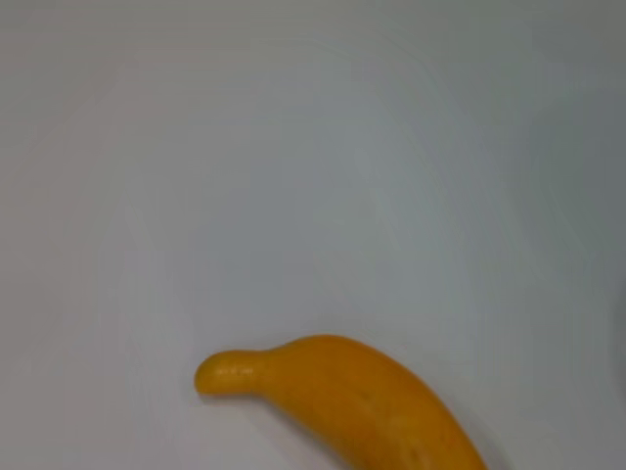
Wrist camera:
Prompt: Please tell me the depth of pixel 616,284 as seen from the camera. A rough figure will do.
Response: About 25 centimeters

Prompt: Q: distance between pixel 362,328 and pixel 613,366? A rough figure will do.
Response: About 10 centimeters

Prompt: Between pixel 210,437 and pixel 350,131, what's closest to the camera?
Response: Pixel 210,437

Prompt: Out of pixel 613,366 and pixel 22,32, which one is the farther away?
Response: Pixel 22,32

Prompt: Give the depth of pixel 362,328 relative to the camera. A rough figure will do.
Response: About 24 centimeters

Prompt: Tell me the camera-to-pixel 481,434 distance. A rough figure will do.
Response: About 22 centimeters

